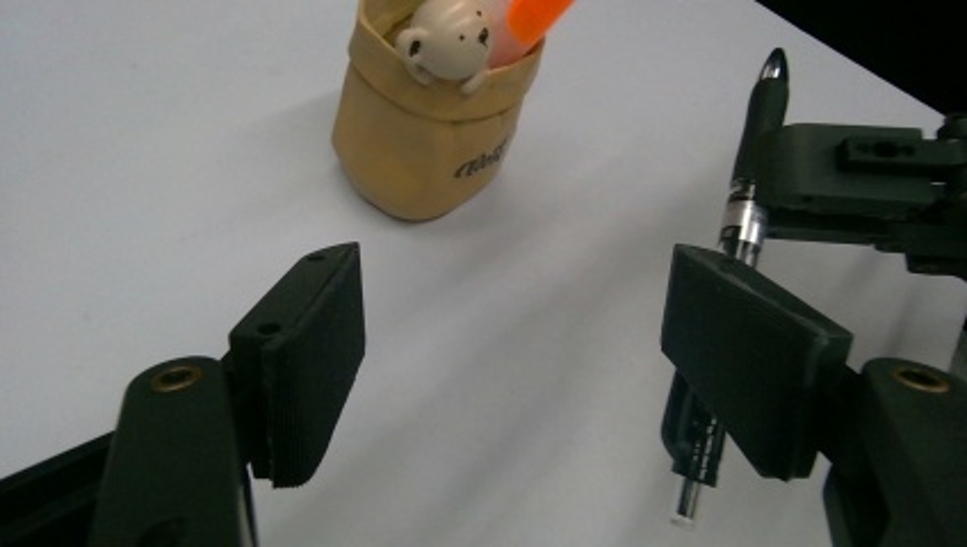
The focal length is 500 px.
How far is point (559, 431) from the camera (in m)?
0.192
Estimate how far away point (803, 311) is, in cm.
7.5
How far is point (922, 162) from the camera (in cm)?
12.7
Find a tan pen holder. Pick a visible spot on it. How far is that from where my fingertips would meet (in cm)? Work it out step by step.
Where the fingertips would meet: at (525, 306), depth ≈ 11.4 cm
Tan pen holder: at (420, 135), depth ≈ 18.9 cm
Ahead = object depth - fingertip depth = 18.9 - 11.4 = 7.5 cm
Right of the fingertips ≈ -3.3 cm
Down from the fingertips ≈ -6.0 cm
Straight-line distance = √(ahead² + right² + down²) = √(7.5² + (-3.3)² + (-6.0)²) = 10.2 cm
